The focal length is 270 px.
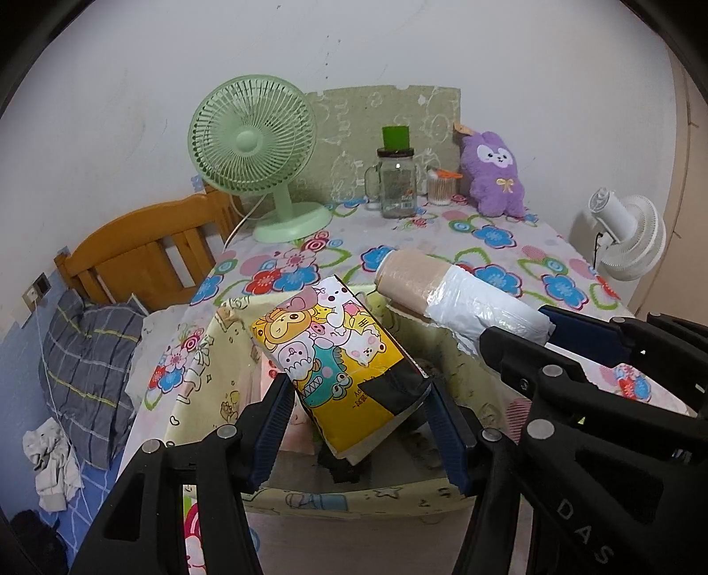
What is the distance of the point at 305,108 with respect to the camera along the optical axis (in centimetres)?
33.0

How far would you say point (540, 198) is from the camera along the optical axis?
0.61 m

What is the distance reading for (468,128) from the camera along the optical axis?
0.50m

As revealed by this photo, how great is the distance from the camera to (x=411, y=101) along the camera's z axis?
0.47m

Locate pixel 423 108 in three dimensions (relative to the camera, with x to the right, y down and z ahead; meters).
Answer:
(0.151, -0.458, 0.484)

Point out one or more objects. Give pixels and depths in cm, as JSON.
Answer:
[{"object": "cartoon tissue pack", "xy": [332, 349], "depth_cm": 10.7}, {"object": "fabric bin", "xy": [230, 349], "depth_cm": 20.7}]

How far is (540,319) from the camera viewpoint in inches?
4.18

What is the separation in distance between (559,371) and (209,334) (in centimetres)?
21.4

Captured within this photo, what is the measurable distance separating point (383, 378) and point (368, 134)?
604 mm

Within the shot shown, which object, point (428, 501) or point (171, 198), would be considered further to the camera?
point (171, 198)

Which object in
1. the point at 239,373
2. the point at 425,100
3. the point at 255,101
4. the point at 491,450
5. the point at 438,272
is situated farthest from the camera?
the point at 425,100

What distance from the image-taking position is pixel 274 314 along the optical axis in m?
0.12

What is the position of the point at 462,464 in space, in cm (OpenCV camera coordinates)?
(3.0, 4.5, 6.5)

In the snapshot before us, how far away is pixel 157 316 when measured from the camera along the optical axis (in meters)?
0.54

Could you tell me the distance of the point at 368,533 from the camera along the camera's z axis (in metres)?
0.15

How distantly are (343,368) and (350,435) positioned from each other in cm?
2.6

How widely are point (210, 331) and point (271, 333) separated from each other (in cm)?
10.9
